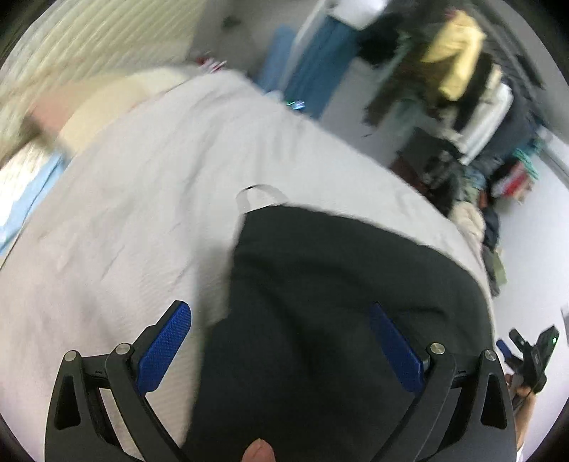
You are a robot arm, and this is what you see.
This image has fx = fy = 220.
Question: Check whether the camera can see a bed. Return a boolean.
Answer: true

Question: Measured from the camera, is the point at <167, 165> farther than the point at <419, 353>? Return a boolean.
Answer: true

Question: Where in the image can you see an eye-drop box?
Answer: There isn't an eye-drop box in this view.

